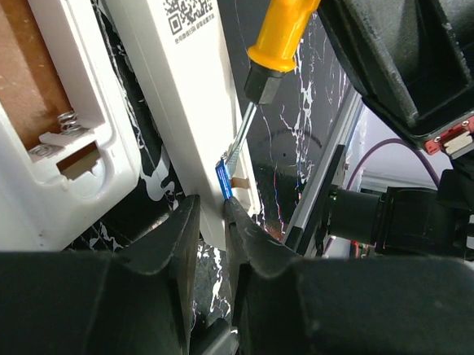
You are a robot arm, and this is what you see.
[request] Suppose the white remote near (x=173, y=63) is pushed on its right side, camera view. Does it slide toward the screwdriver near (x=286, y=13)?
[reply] No.
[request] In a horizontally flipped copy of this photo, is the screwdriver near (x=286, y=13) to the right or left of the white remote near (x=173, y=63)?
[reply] Left.
